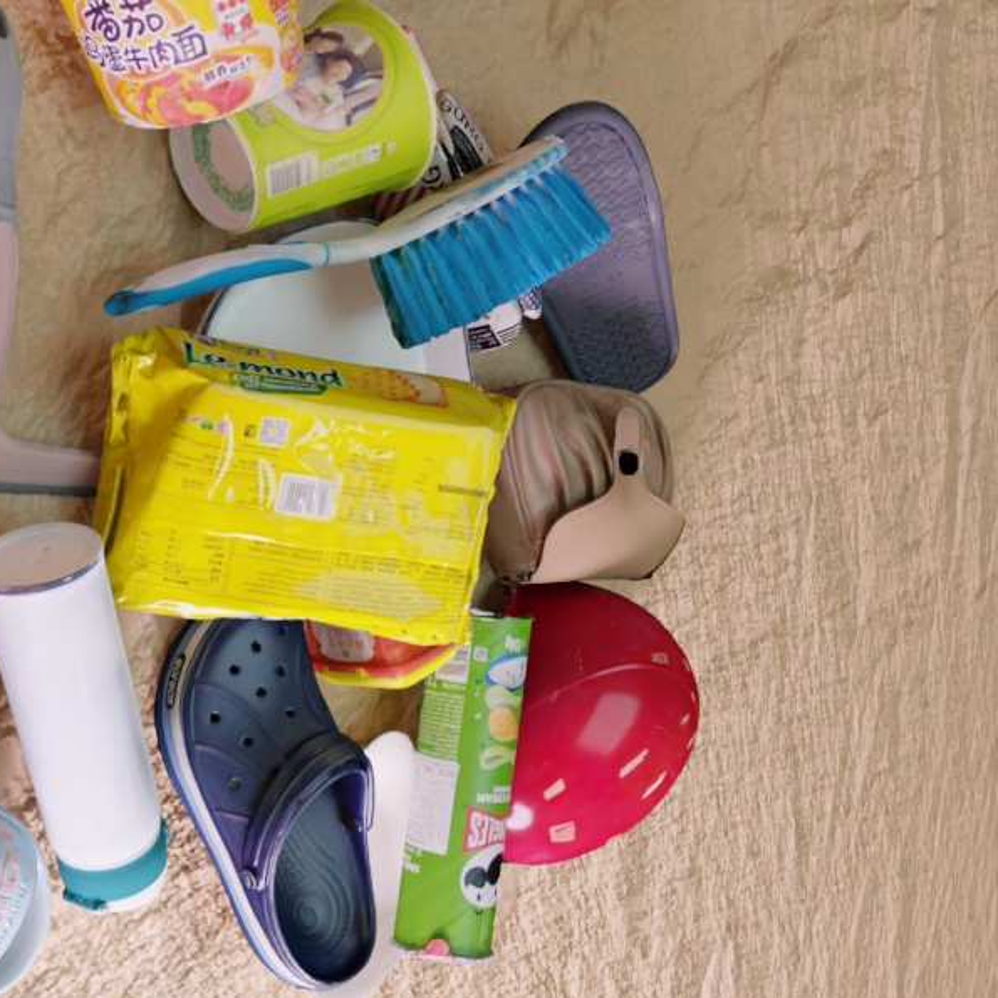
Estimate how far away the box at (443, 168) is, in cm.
98.7
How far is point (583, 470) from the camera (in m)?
1.069
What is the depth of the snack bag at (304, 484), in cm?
86.1
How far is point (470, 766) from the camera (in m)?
1.003
